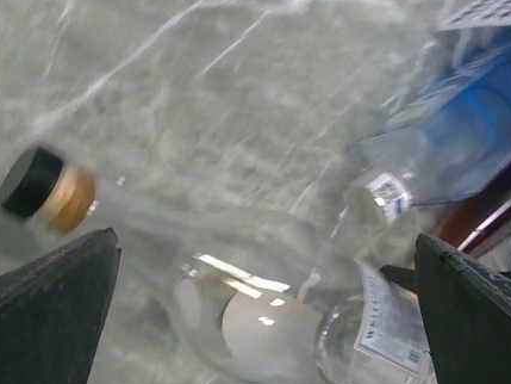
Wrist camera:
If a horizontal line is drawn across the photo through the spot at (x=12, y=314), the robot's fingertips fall above it.
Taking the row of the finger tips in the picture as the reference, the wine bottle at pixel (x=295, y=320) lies below it.
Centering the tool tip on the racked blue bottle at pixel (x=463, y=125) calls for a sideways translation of 4 in right.
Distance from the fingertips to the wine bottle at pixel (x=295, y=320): 4 in.
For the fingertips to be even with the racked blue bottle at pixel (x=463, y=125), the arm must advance 6 in.
